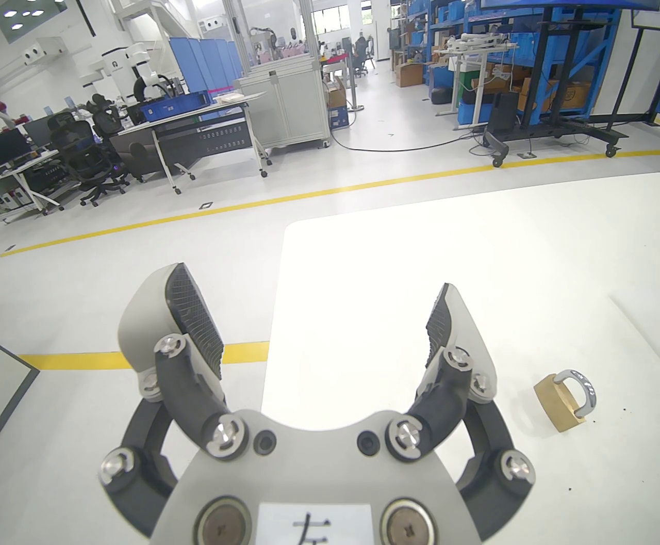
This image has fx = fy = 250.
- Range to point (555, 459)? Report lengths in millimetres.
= 197
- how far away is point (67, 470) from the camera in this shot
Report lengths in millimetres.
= 860
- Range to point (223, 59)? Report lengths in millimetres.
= 4385
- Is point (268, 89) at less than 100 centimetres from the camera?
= Nope.
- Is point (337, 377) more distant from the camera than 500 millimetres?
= Nope.
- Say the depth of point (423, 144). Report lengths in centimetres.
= 242.6
